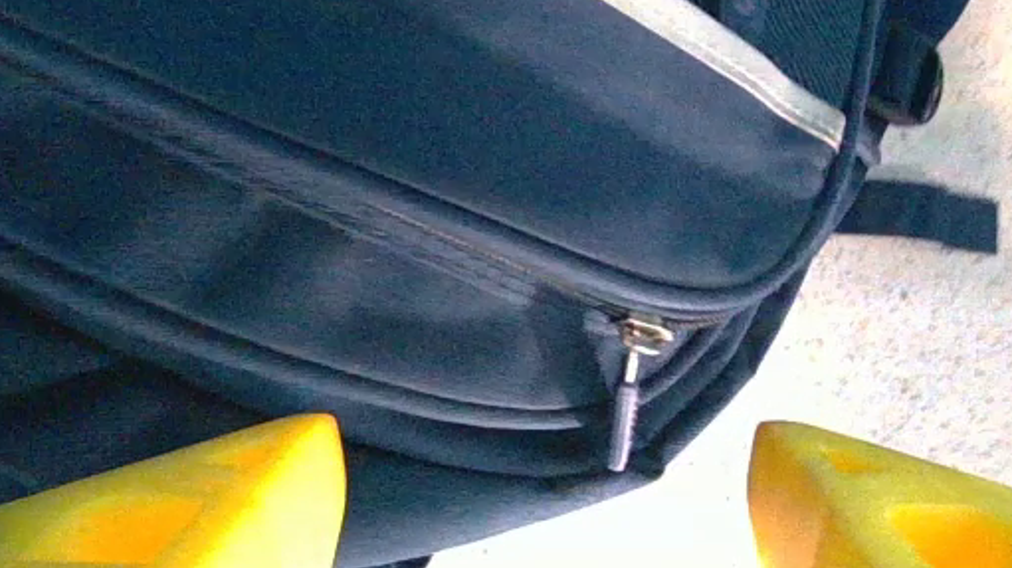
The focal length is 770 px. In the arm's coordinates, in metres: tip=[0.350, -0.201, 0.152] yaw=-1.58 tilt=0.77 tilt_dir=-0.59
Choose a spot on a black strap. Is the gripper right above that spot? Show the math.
Black strap: pixel (921, 216)
Going straight down, the gripper lands at: (393, 397)
Offset right in the image ≈ 0.249 m
Offset up in the image ≈ 0.053 m
Image right, in the arm's axes = (cos(yaw), sin(yaw)) = (cos(-1.58), sin(-1.58)) = (-0.009, -1.000)
Image up, in the arm's axes = (-sin(yaw), cos(yaw)) = (1.000, -0.009)
Move = offset right × image right + offset up × image up = 0.249 × (-0.009, -1.000) + 0.053 × (1.000, -0.009) = (0.051, -0.249) m
Target = tip + move = (0.350, -0.201) + (0.051, -0.249) = (0.401, -0.450) m
Distance to move = √(0.051² + (-0.249)²) = 0.254 m
Lined up (within 0.02 m)? 0.254 ≥ 0.02, so no
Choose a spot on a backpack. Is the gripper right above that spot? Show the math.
Backpack: pixel (397, 42)
Going straight down, the gripper lands at: (393, 397)
Offset right in the image ≈ -0.009 m
Offset up in the image ≈ 0.063 m
Image right, in the arm's axes = (cos(yaw), sin(yaw)) = (cos(-1.58), sin(-1.58)) = (-0.009, -1.000)
Image up, in the arm's axes = (-sin(yaw), cos(yaw)) = (1.000, -0.009)
Move = offset right × image right + offset up × image up = -0.009 × (-0.009, -1.000) + 0.063 × (1.000, -0.009) = (0.063, 0.008) m
Target = tip + move = (0.350, -0.201) + (0.063, 0.008) = (0.413, -0.193) m
Distance to move = √(0.063² + 0.008²) = 0.064 m
Lined up (within 0.02 m)? 0.064 ≥ 0.02, so no
